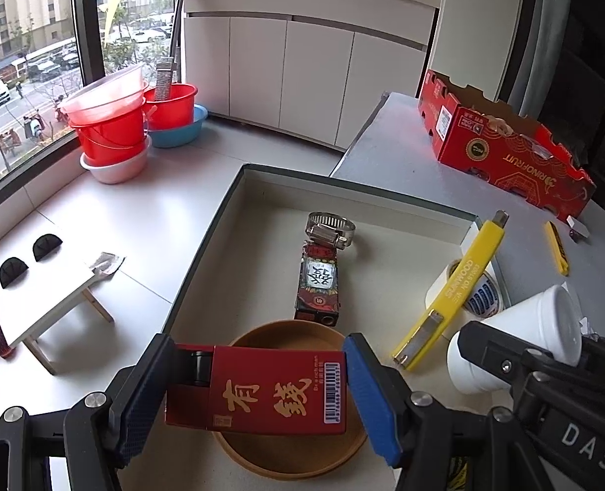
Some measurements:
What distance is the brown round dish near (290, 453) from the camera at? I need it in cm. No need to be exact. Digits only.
11
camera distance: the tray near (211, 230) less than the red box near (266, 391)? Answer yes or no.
no
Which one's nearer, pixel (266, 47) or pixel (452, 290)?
pixel (452, 290)
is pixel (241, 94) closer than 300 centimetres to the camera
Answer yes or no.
yes
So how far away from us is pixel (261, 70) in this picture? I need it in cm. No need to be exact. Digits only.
122
